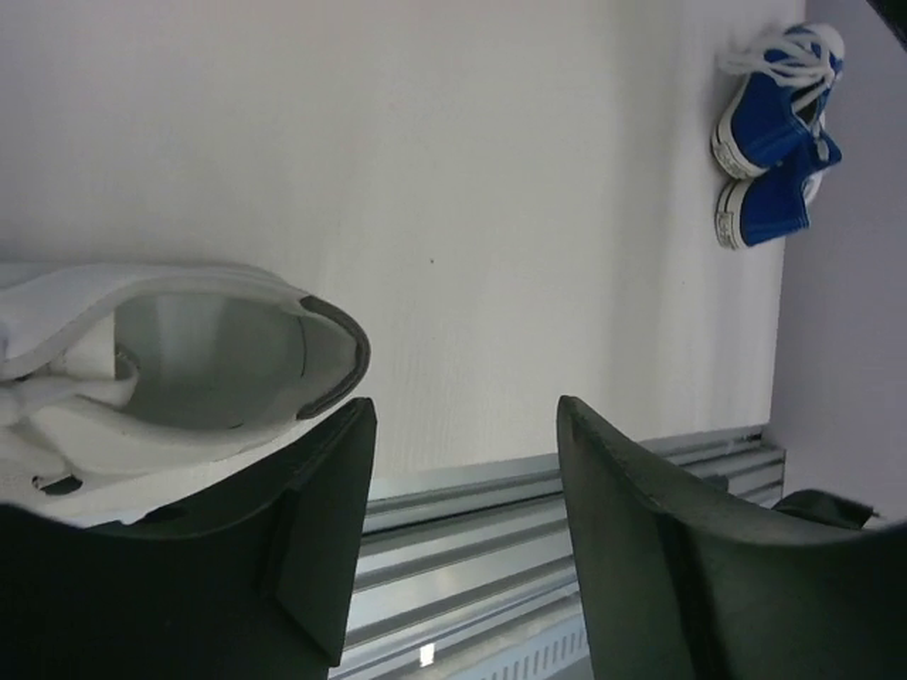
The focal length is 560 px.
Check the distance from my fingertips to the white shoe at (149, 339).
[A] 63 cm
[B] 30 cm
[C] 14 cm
[C] 14 cm
